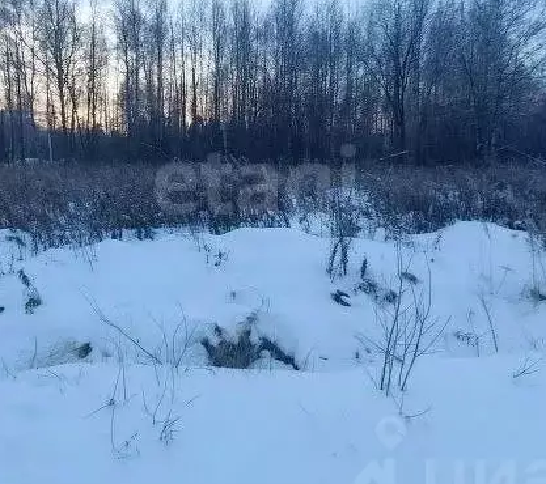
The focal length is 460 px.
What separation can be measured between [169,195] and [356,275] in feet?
16.1

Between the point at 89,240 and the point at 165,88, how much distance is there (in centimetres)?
2276

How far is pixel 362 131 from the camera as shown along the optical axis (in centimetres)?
2307

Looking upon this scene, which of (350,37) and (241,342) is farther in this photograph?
(350,37)

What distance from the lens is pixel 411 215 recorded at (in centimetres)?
841

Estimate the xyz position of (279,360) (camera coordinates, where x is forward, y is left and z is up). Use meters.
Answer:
(4.25, -0.05, -1.05)

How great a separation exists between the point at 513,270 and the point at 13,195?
30.2 feet

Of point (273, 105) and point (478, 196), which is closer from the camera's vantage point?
point (478, 196)

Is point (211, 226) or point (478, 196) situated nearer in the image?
point (211, 226)

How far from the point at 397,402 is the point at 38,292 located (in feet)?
12.7

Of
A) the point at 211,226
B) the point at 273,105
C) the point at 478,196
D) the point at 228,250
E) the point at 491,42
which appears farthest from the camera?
the point at 273,105

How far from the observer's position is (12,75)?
29160 mm

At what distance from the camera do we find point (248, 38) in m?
24.7

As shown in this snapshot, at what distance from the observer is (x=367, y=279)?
18.0 feet

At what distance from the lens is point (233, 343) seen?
4.20 m

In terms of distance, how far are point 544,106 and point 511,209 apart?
19.2m

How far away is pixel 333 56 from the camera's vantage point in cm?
2444

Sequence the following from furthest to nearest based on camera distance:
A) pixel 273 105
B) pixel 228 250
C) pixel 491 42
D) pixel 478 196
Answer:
pixel 273 105
pixel 491 42
pixel 478 196
pixel 228 250

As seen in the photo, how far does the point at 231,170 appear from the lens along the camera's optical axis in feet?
40.5

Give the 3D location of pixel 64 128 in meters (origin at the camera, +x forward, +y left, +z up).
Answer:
(26.68, 12.62, 6.85)

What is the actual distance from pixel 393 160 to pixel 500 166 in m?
5.23

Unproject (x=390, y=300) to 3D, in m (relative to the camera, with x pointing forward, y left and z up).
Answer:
(5.30, -1.32, -0.64)

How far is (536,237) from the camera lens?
263 inches
